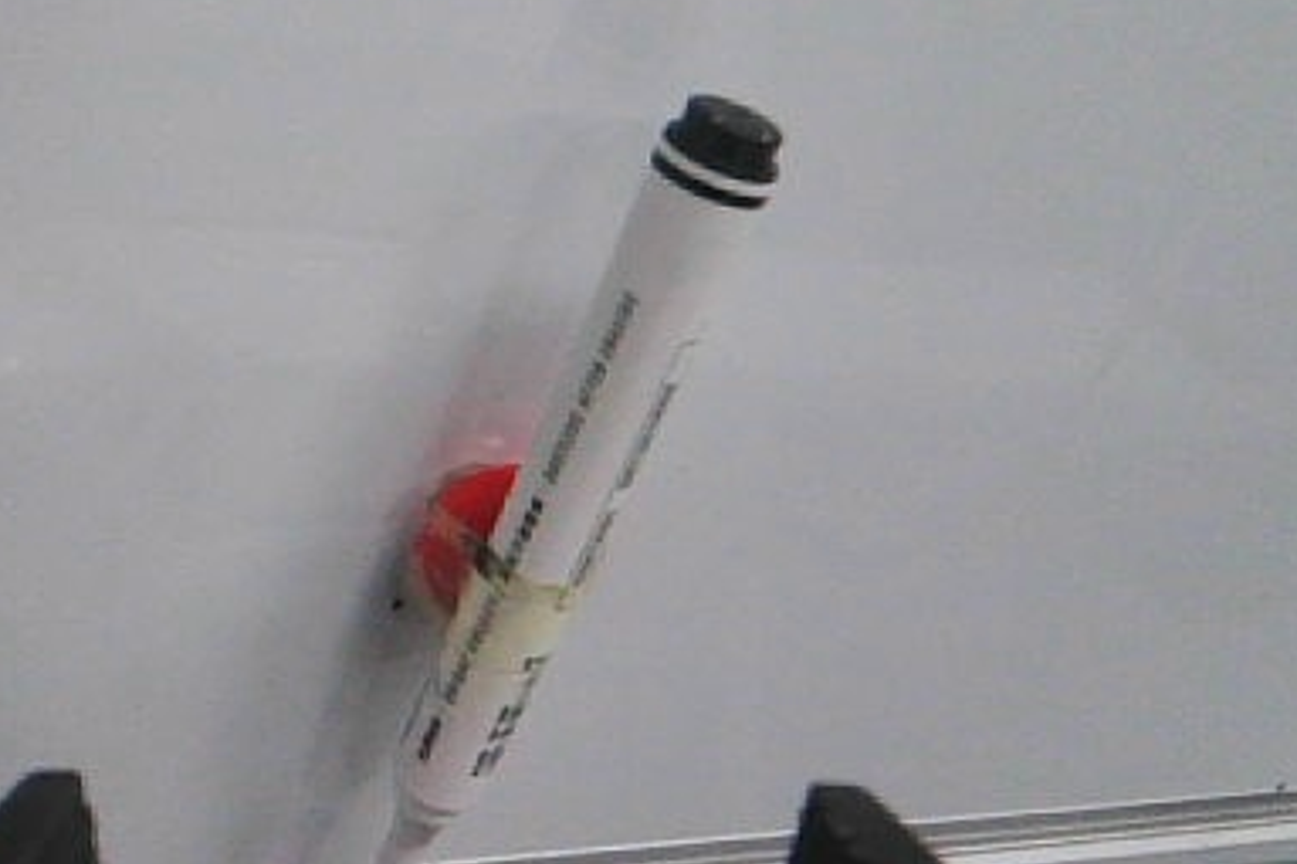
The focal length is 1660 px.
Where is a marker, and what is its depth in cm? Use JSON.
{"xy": [709, 174], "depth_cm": 20.1}
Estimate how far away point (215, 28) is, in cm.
20.4
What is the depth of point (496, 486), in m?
0.244
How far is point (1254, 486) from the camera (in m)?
0.296
